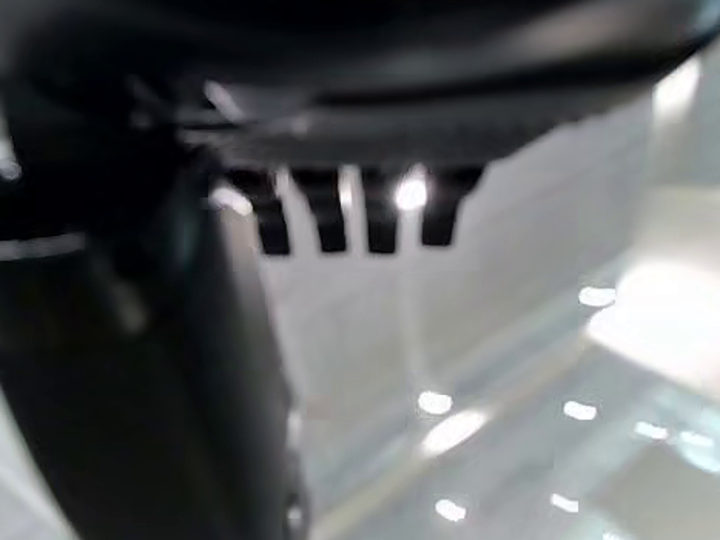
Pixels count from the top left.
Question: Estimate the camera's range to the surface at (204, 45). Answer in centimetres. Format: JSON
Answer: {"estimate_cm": 4.7}

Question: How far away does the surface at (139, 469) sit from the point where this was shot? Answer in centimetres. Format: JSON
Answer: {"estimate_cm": 7.0}

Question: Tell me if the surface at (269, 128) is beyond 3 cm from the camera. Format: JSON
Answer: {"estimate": true}

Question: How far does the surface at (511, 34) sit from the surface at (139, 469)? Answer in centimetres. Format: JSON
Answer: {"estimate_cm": 7.4}

